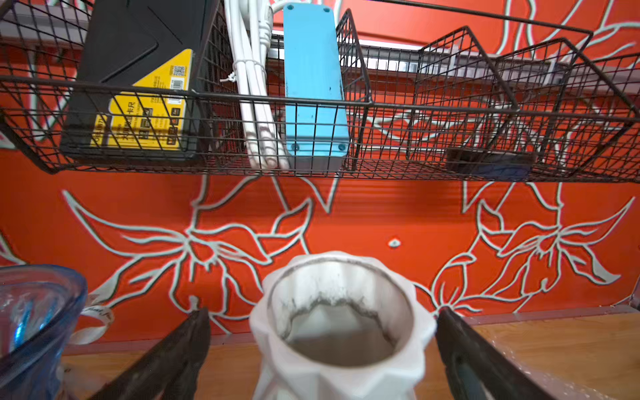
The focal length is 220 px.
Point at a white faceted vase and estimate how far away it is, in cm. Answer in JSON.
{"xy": [343, 328], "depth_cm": 11.4}
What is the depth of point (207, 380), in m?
0.291
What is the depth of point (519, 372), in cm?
6.4
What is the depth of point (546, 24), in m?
0.277
